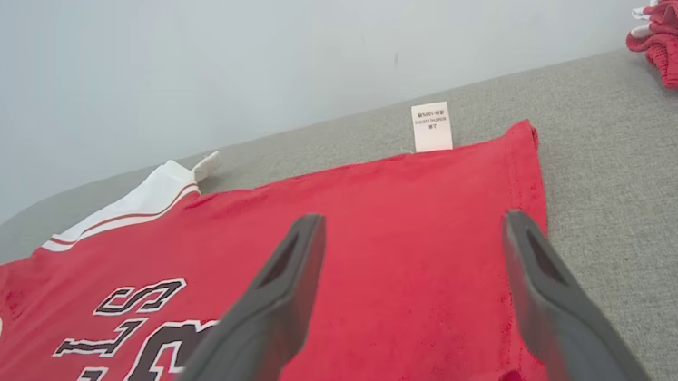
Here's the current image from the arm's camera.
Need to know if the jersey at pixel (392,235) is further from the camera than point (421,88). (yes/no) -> No
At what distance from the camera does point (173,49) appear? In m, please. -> About 0.685 metres
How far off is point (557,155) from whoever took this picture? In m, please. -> About 0.254 metres
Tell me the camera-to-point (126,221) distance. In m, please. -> About 0.404 metres
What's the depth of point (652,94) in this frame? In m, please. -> About 0.270 metres
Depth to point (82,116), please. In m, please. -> About 0.801 metres
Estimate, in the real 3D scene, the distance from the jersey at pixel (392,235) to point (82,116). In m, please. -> About 0.713 metres
